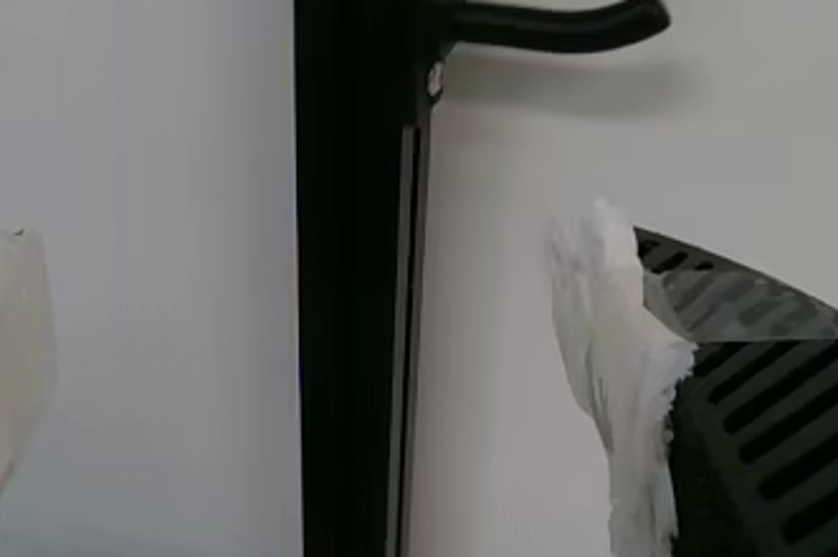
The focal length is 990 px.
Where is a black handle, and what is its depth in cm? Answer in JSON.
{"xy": [619, 26], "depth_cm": 32.4}
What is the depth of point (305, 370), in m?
0.41
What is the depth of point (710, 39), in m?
0.35
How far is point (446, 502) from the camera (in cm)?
47.5
